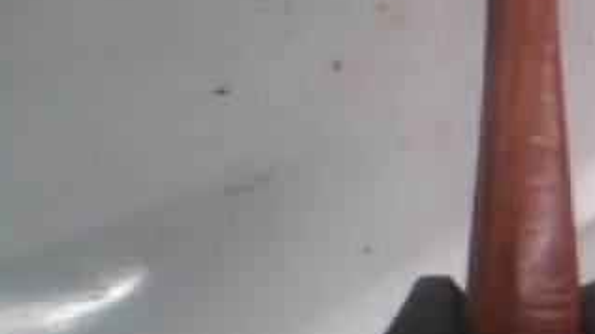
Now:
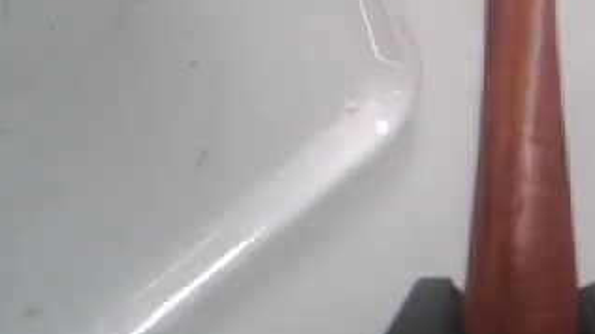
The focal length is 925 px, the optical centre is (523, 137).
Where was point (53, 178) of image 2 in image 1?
[454, 117]
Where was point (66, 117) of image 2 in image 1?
hidden
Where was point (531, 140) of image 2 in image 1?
moved
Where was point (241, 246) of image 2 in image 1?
hidden
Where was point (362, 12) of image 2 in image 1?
out of view
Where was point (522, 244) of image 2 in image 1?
moved
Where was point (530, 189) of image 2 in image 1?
moved
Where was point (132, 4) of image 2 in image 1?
out of view
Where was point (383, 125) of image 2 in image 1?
out of view
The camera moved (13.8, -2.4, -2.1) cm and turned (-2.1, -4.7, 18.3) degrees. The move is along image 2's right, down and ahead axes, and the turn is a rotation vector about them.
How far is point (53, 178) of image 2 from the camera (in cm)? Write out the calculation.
In image 1: (454, 117)
Lens distortion: small
With the camera's turn undone = (454, 117) rotated by (2.1, 4.7, -18.3) degrees = (521, 94)
Disparity in x = 521 − 53 = 468 px
Pixels from centre = 521 − 523 = -2 px
Depth = (focal length × move right − pixels from centre × move ahead) ÷ disparity = (925 × 13.8 − (-2) × (-2.1)) ÷ 468 = (12765 − 4.2) ÷ 468 = 12760.8 ÷ 468 = 27.3 cm
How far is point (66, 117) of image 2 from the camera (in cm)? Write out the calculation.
In image 1: hidden, so can't triangulate
Depth ≈ 27.4 cm
